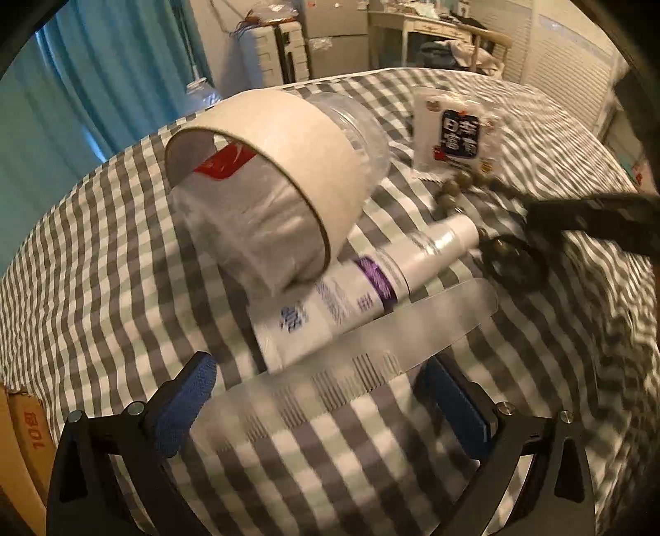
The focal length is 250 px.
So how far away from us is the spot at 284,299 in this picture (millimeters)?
Roughly 106 millimeters.
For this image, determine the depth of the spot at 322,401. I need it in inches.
Roughly 3.9 inches.
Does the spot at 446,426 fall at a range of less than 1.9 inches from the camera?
No.
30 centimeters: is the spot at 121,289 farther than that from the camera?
No.
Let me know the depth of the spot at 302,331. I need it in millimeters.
Roughly 101 millimeters.
